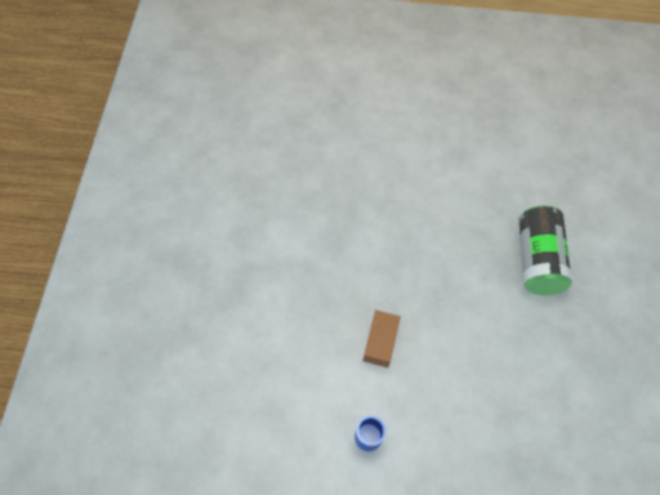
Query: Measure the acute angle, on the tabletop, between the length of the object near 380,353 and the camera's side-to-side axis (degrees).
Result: 75
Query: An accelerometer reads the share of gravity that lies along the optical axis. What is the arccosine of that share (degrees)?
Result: 29
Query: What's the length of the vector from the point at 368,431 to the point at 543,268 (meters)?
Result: 0.34
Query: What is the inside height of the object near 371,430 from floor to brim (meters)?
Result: 0.04
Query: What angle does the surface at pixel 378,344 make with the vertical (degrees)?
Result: 90
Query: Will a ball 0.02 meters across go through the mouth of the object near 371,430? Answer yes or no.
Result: yes
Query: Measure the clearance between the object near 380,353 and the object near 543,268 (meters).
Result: 0.19
